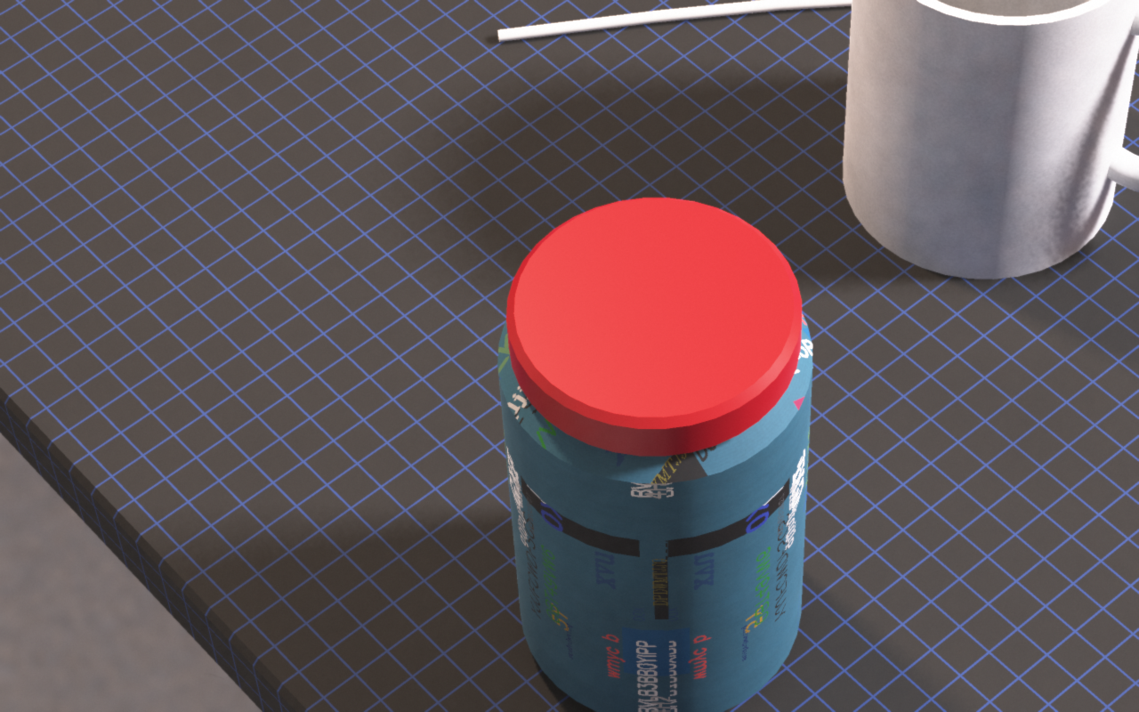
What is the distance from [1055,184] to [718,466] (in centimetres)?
20.5

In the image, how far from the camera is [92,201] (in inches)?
36.64

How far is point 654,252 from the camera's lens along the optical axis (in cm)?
72.9

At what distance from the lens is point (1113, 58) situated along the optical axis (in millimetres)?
839

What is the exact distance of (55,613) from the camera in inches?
71.92

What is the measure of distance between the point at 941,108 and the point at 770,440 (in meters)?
0.167

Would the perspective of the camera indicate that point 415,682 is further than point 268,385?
No

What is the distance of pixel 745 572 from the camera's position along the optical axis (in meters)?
0.753

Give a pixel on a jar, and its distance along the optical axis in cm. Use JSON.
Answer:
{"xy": [657, 455], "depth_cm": 70.6}

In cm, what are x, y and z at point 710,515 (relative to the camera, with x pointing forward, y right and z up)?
(72.5, 3.5, -3.9)

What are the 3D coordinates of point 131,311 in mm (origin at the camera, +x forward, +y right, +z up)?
(903, -134, 14)

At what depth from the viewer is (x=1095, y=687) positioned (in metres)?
0.809

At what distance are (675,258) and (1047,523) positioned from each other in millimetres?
175

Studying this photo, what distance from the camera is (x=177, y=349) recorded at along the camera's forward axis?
89.3 centimetres

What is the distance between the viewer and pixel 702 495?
2.352 feet

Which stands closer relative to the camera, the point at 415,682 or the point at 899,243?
the point at 415,682

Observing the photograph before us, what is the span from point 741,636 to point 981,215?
0.170 m

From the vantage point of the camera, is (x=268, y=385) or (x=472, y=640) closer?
(x=472, y=640)
